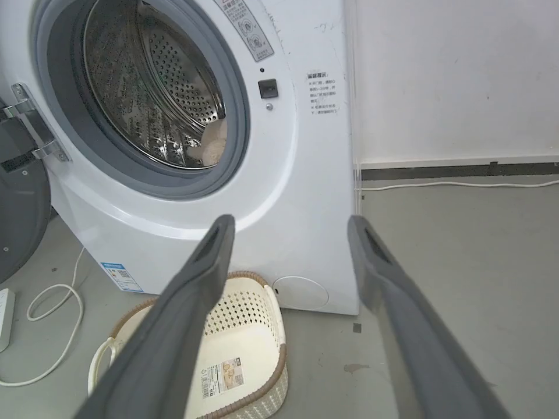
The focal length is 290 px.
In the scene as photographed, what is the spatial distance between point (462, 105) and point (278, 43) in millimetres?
679

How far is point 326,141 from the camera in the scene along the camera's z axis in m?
0.351

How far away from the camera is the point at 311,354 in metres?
0.560

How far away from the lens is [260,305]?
1.909 feet

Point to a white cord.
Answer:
(496,185)

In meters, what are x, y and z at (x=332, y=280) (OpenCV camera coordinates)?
(0.095, 0.127, 0.516)

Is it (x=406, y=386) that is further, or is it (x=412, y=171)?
(x=412, y=171)

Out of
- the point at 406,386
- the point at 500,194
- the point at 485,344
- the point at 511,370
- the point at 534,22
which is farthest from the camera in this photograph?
the point at 500,194

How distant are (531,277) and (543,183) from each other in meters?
0.368

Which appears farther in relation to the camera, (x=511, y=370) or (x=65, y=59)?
(x=511, y=370)

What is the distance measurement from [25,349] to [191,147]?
66.1cm

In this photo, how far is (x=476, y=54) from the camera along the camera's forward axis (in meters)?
0.683

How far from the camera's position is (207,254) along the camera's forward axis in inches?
3.55

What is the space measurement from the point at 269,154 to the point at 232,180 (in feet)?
0.278

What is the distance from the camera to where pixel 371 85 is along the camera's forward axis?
0.787 m

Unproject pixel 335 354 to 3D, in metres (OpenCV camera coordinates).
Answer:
(0.107, 0.280, 0.552)

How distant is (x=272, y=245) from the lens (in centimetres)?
49.4

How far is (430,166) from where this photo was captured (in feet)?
2.891
